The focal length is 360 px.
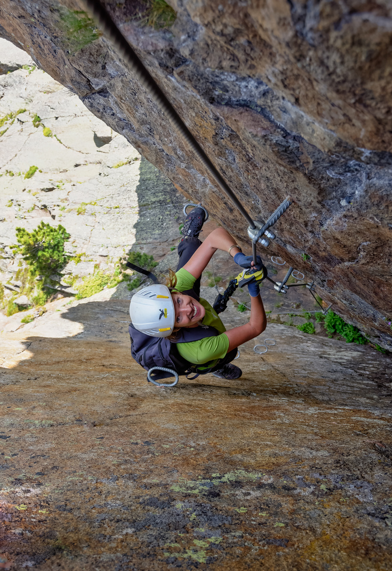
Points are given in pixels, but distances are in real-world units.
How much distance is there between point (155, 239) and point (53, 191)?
19.6 ft

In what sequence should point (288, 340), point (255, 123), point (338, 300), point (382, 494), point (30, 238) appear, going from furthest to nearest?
point (30, 238) → point (288, 340) → point (338, 300) → point (255, 123) → point (382, 494)

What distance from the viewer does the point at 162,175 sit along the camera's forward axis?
15109mm

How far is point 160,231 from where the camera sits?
1317 cm

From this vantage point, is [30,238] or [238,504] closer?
[238,504]

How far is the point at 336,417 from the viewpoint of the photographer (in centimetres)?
318

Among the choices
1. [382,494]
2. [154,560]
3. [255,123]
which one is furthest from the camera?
[255,123]

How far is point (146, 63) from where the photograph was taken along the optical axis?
9.04ft

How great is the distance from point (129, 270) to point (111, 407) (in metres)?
9.12

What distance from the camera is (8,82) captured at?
19.8 m

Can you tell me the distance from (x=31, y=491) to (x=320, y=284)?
4.44m

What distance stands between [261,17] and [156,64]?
1.30m

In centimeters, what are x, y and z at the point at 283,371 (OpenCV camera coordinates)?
(127, 126, 520)

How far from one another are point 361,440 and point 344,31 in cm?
252

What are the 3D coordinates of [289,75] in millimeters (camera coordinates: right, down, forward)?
(465, -1045, 1781)

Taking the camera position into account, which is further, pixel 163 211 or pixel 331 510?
pixel 163 211

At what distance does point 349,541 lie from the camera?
1.72 metres

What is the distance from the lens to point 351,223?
299cm

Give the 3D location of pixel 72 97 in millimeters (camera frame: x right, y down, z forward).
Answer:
(-6608, -10083, 19219)

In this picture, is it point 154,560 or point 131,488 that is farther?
point 131,488

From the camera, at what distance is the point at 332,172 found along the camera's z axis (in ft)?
8.24

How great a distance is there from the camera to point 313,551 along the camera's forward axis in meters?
1.68

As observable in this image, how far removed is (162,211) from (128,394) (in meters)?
10.8
